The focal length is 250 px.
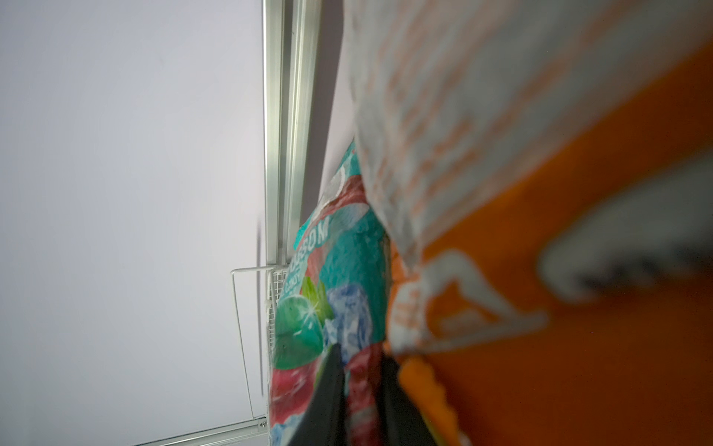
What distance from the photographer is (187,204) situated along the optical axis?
0.225 metres

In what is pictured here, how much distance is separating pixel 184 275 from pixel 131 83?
19.9 cm

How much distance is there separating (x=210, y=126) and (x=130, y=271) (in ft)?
0.632

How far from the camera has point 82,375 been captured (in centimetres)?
37.0

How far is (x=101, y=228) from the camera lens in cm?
22.2

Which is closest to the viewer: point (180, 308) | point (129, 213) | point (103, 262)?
point (129, 213)

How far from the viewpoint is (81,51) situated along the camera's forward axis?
14.2 cm

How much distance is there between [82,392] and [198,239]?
0.401 meters

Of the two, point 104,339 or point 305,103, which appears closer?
point 305,103

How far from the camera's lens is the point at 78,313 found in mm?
285

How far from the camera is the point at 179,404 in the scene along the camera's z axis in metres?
0.528

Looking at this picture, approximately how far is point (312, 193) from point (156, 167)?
0.121 metres

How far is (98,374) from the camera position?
1.242ft

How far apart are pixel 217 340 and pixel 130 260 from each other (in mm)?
205

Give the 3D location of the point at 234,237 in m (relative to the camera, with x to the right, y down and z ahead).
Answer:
(-0.131, 0.022, 0.263)

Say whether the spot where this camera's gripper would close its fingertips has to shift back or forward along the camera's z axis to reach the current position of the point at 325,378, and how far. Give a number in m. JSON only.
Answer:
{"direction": "back", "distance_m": 0.020}

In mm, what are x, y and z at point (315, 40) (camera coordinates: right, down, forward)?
(-24, -89, 137)

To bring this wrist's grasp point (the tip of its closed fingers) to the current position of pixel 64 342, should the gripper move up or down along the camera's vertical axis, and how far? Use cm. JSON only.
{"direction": "down", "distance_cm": 9.9}

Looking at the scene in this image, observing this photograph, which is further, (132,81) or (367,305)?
(132,81)

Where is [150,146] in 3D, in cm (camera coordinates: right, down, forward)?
(-15.5, -4.7, 18.4)

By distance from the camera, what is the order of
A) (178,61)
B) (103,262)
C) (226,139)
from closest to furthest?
(178,61)
(226,139)
(103,262)

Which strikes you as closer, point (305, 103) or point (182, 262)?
point (305, 103)

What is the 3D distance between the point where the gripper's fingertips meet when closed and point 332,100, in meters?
0.156

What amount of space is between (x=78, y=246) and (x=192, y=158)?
146 mm

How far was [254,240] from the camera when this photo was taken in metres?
0.273

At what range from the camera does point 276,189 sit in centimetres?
19.9

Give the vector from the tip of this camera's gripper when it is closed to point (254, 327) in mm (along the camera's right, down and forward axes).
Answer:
(-166, 118, 304)
